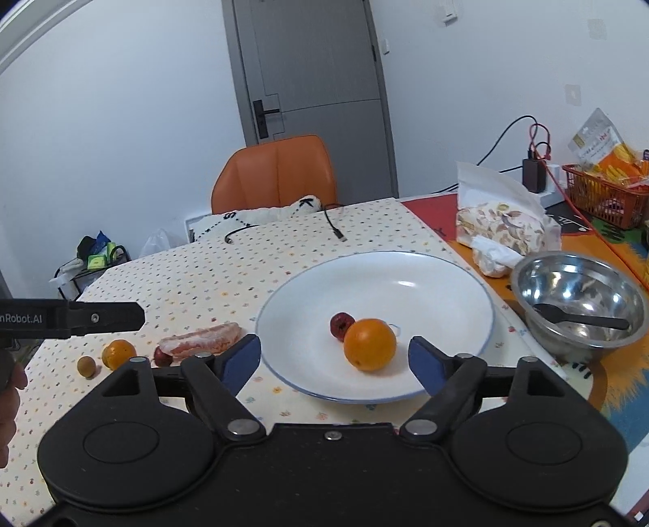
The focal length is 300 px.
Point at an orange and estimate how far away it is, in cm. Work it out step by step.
Pixel: (370, 345)
Opposite edges: (350, 364), (389, 326)
Size in the image = sqrt((389 - 350)**2 + (364 - 326)**2) = 54 px
Physical size ~ 4.2 cm
Distance = focal length * physical size / size in the image = 300 * 4.2 / 54 = 23.3 cm
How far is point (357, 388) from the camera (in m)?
0.221
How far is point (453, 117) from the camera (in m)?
1.064
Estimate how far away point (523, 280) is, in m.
0.248
